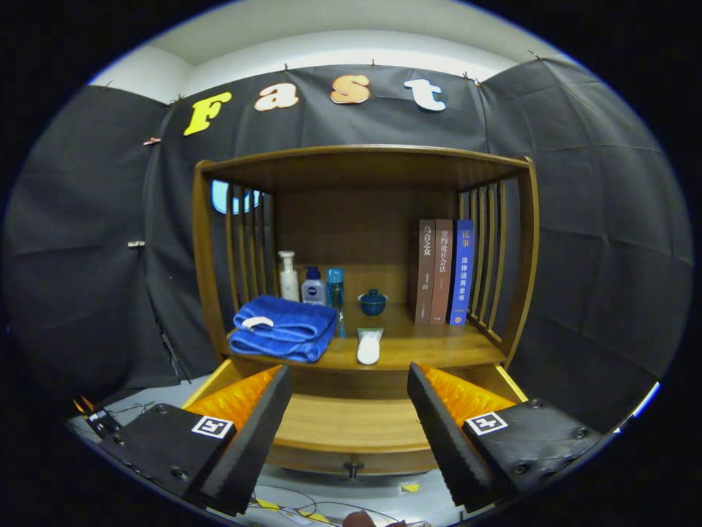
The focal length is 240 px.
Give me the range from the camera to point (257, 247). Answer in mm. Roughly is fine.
556 mm.
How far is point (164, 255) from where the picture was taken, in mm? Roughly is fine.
951 mm.
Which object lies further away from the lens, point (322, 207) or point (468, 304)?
Point (322, 207).
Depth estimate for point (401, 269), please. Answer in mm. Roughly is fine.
619 mm.
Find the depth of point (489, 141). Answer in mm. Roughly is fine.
874 mm.
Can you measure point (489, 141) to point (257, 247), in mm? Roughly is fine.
1149 mm.
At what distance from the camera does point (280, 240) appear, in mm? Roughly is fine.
647 mm.
